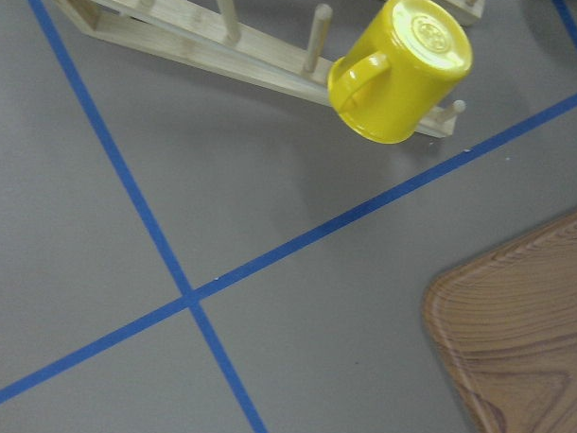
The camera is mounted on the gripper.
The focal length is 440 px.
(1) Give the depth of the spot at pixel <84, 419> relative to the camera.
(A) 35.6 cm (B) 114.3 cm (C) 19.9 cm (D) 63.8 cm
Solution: A
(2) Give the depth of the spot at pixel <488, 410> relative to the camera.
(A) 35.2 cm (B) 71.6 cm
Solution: A
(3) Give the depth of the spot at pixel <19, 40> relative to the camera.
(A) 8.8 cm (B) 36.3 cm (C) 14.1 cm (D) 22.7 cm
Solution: B
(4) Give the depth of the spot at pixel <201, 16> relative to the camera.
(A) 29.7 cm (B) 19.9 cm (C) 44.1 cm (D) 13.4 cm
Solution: A
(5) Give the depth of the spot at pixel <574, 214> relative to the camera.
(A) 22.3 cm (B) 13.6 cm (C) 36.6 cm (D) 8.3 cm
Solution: C
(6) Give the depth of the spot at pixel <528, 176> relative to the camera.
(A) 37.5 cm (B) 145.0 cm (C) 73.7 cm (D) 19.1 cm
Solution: A
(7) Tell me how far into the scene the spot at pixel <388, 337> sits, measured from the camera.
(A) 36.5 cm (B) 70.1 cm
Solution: A
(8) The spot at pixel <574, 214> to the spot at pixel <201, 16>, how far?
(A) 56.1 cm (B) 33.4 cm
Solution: B
